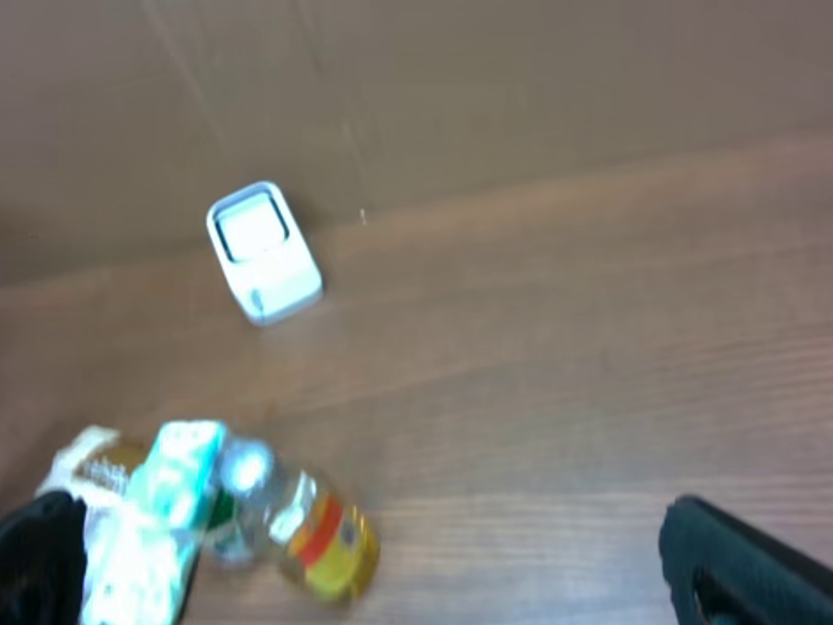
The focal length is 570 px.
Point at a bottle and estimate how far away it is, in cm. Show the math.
Pixel: (302, 525)
Endpoints: (264, 551), (325, 480)
Apparent size = √((325 - 264)² + (551 - 480)²) = 94 px
True size ≈ 5.1 cm
Distance = focal length × true size / apparent size = 570 × 5.1 / 94 = 30.9 cm
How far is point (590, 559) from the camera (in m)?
0.375
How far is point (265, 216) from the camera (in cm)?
61.4
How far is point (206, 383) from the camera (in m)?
0.587
